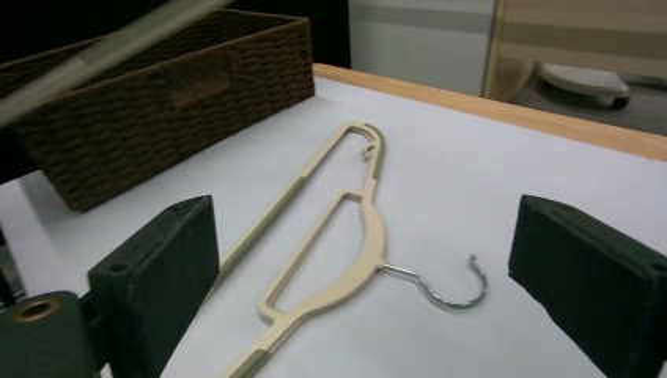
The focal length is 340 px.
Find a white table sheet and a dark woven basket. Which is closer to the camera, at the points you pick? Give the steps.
White table sheet: at (466, 161), depth ≈ 38.0 cm
Dark woven basket: at (225, 74), depth ≈ 44.2 cm
Compare the depths: 38.0 < 44.2
Closer: white table sheet
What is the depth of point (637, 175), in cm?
32.8
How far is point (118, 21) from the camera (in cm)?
90.6
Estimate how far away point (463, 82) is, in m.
1.502
